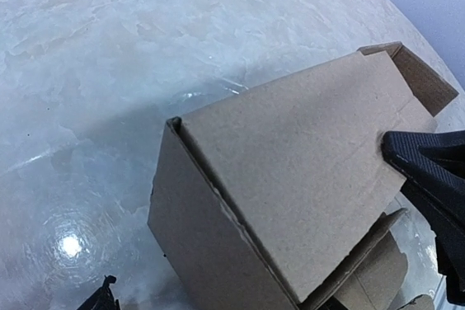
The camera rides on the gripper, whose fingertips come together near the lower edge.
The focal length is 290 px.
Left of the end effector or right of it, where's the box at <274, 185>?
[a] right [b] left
[a] right
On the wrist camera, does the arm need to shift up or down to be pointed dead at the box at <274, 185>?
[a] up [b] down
[a] up
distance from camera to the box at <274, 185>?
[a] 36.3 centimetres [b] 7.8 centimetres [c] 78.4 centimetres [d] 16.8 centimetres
[b] 7.8 centimetres
